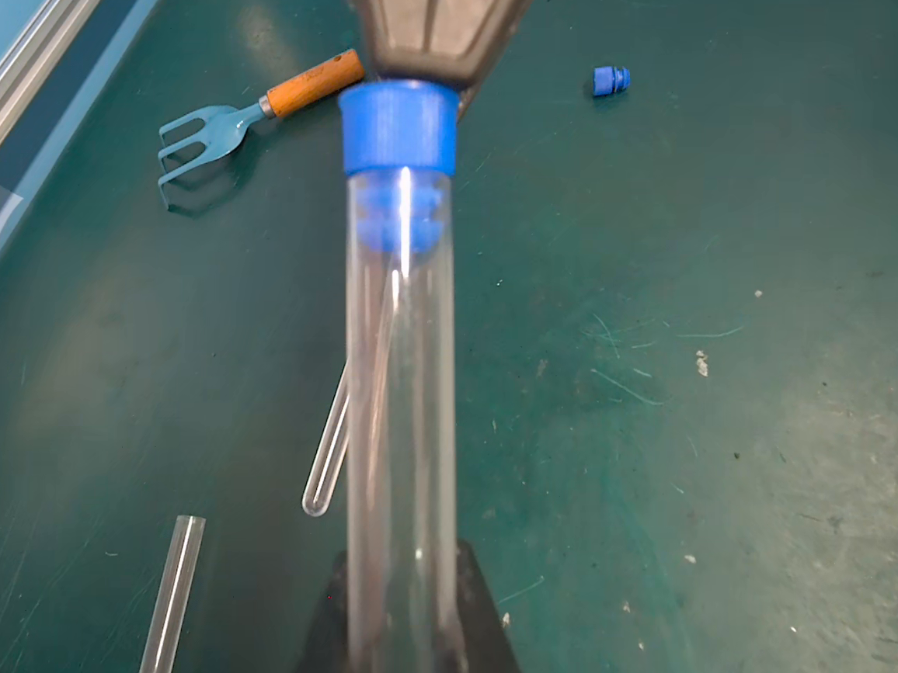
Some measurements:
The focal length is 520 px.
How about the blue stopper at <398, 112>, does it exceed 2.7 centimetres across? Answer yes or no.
no
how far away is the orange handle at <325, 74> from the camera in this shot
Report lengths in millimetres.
Approximately 407 millimetres.
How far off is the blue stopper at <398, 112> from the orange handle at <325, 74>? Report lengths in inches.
Somewhere around 14.2 inches.
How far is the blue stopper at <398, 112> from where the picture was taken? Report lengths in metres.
The blue stopper at <398, 112> sits about 0.071 metres away.
